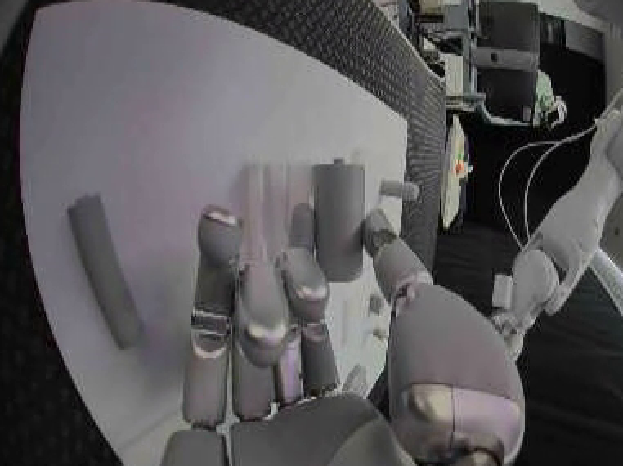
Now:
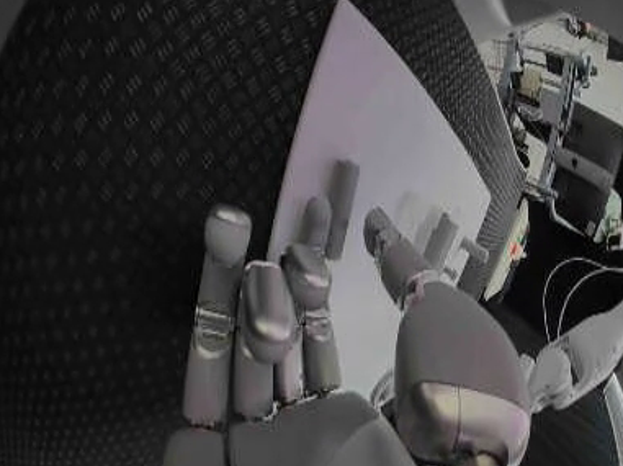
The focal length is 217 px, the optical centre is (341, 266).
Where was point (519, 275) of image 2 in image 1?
[470, 190]
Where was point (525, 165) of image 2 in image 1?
[442, 77]
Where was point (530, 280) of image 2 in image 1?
[484, 188]
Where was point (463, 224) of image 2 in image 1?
[378, 168]
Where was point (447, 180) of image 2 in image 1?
[323, 124]
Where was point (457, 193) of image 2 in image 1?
[349, 134]
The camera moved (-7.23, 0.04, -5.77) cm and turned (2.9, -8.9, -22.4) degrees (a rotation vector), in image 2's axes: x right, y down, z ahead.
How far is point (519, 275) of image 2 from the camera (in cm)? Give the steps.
In image 1: (470, 190)
Lens distortion: too large to triangulate
Depth by eye ≈ 202.7 cm
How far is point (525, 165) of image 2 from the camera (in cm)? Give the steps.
In image 1: (442, 77)
Lens distortion: too large to triangulate
Depth by eye ≈ 45.2 cm
